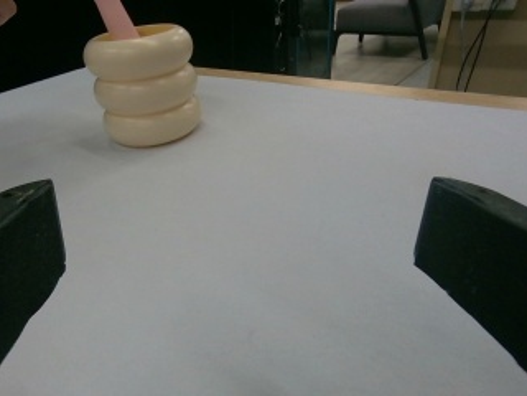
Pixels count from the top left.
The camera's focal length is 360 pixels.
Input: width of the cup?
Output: Around 95 mm
